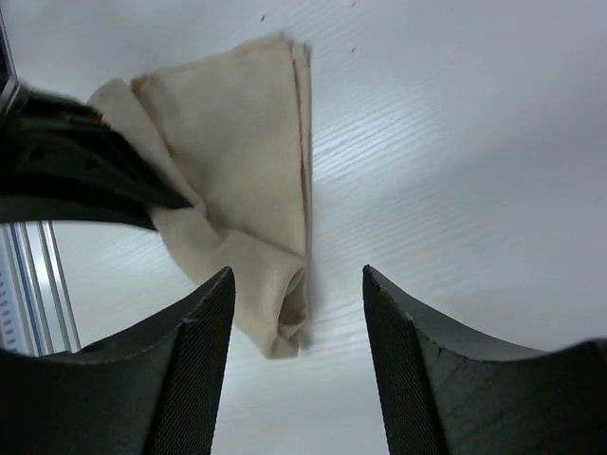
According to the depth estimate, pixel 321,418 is 24.7 cm from the camera.
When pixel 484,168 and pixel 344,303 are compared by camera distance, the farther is pixel 344,303.
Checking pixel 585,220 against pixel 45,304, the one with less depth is pixel 585,220.
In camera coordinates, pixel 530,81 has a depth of 19.0 cm.
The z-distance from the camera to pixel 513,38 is 19.3 cm.
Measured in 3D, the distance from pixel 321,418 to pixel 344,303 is 8.1 cm.
